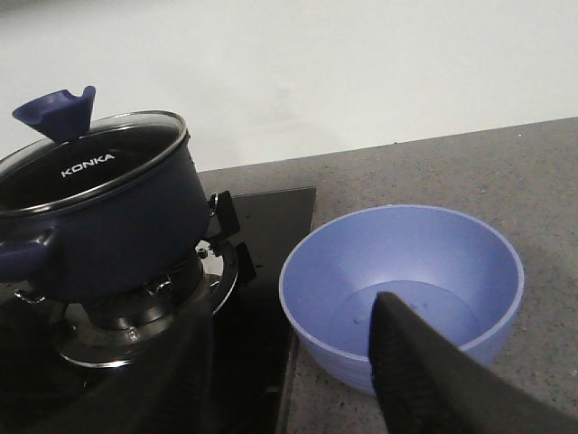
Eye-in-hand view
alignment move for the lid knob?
17.6 centimeters left, 1.7 centimeters up
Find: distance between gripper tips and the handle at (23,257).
approx. 22.3 centimeters
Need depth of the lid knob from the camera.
approx. 34.2 centimeters
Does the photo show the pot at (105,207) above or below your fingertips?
above
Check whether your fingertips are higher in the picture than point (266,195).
no
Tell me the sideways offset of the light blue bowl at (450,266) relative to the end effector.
12.2 centimeters right
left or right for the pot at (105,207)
left
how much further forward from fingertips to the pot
approx. 18.5 centimeters
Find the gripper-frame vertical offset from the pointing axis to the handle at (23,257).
5.2 centimeters down
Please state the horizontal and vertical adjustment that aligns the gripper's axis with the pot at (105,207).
12.5 centimeters left, 3.5 centimeters down
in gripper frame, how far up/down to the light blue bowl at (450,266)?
9.0 centimeters down
